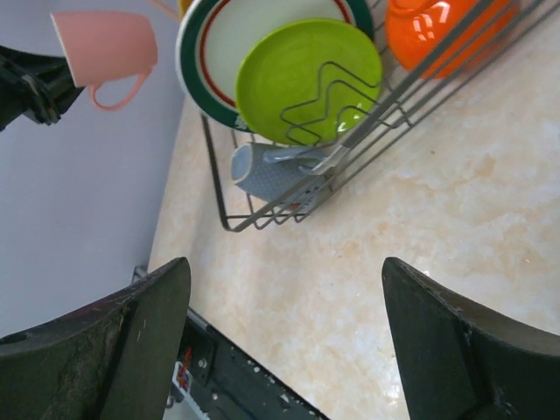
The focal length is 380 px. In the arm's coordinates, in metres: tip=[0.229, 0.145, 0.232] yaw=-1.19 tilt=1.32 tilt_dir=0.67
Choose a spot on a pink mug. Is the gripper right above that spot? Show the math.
Pink mug: at (107, 38)
Where the gripper would land: (500, 300)
Error right in the picture ≈ -0.296 m
Error up in the picture ≈ 0.298 m
Picture right, in the arm's axes = (cos(yaw), sin(yaw)) = (cos(-1.19), sin(-1.19)) = (0.372, -0.928)
Picture up, in the arm's axes = (-sin(yaw), cos(yaw)) = (0.928, 0.372)
Move = error right * picture right + error up * picture up = -0.296 * (0.372, -0.928) + 0.298 * (0.928, 0.372) = (0.166, 0.386) m
New position = tip + move = (0.229, 0.145) + (0.166, 0.386) = (0.395, 0.531) m
Length of the move = sqrt(0.166^2 + 0.386^2) = 0.420 m
Lined up (within 0.02 m)? 0.420 >= 0.02, so no
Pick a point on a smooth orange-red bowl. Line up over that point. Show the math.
Smooth orange-red bowl: at (421, 21)
Where the gripper would land: (500, 300)
Error right in the picture ≈ 0.004 m
Error up in the picture ≈ 0.214 m
Picture right, in the arm's axes = (cos(yaw), sin(yaw)) = (cos(-1.19), sin(-1.19)) = (0.372, -0.928)
Picture up, in the arm's axes = (-sin(yaw), cos(yaw)) = (0.928, 0.372)
Move = error right * picture right + error up * picture up = 0.004 * (0.372, -0.928) + 0.214 * (0.928, 0.372) = (0.200, 0.076) m
New position = tip + move = (0.229, 0.145) + (0.200, 0.076) = (0.429, 0.221) m
Length of the move = sqrt(0.200^2 + 0.076^2) = 0.214 m
Lined up to begin with (within 0.02 m)? 0.214 >= 0.02, so no
